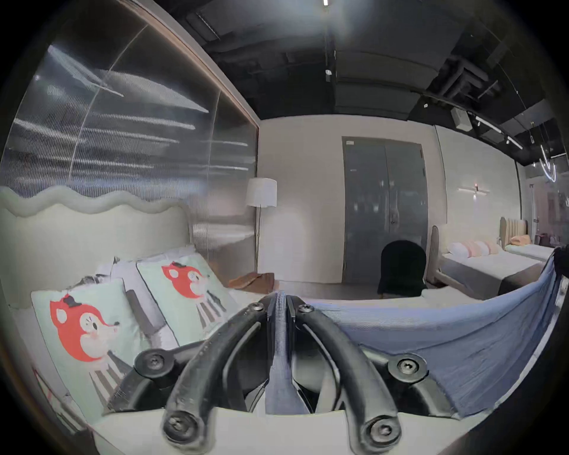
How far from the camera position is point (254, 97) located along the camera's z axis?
8.718 feet

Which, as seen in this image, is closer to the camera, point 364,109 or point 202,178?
point 202,178

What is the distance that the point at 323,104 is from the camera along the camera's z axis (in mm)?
2337

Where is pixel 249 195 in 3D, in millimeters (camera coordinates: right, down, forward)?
(-394, -352, 1837)

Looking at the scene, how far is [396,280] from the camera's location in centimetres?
134.7

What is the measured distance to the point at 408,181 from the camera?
2119 millimetres

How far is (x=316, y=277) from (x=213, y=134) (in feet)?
7.738

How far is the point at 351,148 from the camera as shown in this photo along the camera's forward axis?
230.3cm

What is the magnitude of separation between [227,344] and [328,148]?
2.733 m

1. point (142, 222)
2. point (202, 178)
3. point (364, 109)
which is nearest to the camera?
point (142, 222)

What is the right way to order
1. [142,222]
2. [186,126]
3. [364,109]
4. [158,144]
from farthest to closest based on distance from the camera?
[364,109] > [186,126] > [158,144] > [142,222]

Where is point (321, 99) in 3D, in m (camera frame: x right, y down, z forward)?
(0.637, -2.218, 2.335)

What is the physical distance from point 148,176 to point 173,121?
19.99 inches

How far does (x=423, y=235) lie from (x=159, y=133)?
3.426 metres

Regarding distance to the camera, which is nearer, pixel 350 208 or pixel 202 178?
pixel 202 178

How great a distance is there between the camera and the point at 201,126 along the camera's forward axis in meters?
1.276

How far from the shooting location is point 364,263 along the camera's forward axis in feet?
7.698

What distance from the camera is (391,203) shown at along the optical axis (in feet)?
7.246

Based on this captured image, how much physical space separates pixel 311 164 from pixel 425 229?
2115 millimetres

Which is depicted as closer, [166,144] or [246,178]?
[166,144]

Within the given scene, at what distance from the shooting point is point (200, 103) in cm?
119.4

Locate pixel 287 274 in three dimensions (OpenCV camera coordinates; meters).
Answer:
(0.032, 0.750, 2.579)

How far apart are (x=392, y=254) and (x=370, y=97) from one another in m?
2.177
